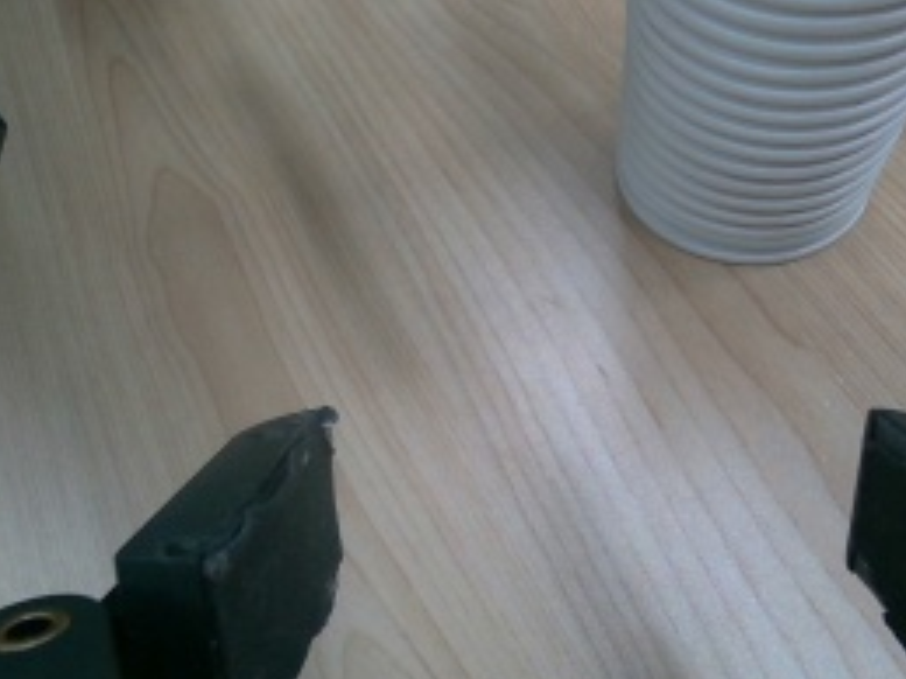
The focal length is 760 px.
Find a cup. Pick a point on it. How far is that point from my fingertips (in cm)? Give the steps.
Where the fingertips would meet: at (593, 460), depth ≈ 11.2 cm
Cup: at (774, 82), depth ≈ 15.4 cm
Forward = object depth − fingertip depth = 15.4 − 11.2 = 4.2 cm
Right of the fingertips ≈ 4.0 cm
Down from the fingertips ≈ -7.5 cm
Distance = √(forward² + right² + down²) = √(4.2² + 4.0² + (-7.5)²) = 9.5 cm
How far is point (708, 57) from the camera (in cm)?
15.6
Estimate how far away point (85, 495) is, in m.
0.185
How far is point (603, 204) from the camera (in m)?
0.218
